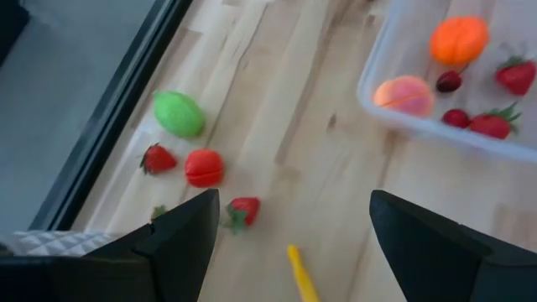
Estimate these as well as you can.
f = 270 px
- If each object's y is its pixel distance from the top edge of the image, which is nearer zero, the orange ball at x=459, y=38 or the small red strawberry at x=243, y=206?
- The orange ball
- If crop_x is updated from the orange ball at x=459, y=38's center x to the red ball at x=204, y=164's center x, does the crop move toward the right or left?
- Left
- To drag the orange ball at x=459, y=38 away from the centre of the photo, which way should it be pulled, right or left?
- Right
